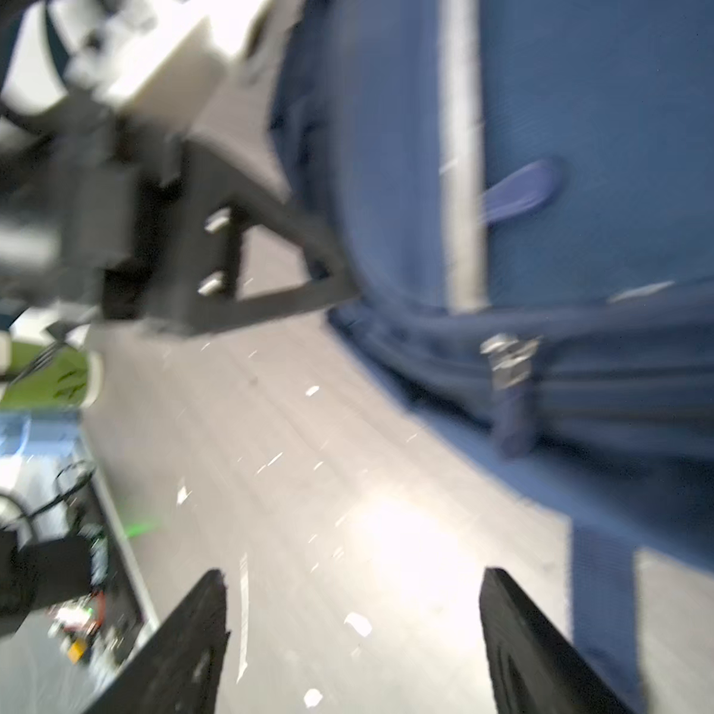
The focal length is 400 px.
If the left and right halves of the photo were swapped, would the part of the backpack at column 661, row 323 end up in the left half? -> yes
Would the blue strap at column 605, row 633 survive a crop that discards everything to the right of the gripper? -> no
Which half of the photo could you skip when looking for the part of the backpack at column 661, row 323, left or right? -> left
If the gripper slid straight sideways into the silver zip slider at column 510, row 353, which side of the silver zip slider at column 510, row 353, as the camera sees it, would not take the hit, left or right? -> right
